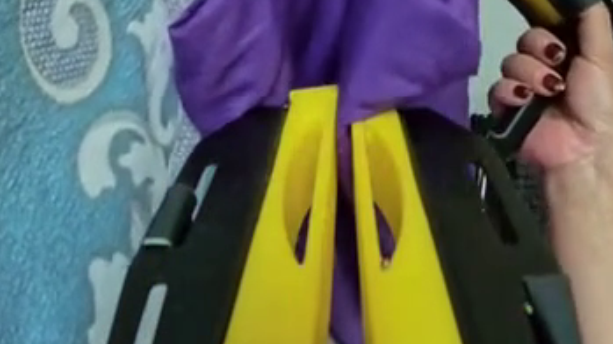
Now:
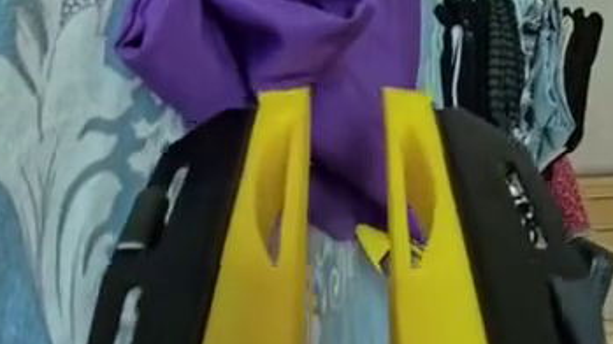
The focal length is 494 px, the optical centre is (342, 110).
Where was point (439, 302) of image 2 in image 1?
moved
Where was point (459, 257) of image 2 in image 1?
moved
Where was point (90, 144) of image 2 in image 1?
hidden
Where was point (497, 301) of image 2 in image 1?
on the gripper
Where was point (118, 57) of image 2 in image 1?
hidden
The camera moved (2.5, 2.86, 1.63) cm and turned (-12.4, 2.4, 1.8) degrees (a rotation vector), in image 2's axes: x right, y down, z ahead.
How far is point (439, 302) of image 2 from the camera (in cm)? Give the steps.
Same point in image 1: it moved, so can't triangulate
Depth ≈ 7.3 cm
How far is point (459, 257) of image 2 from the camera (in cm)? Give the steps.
Same point in image 1: it moved, so can't triangulate
Depth ≈ 8.0 cm
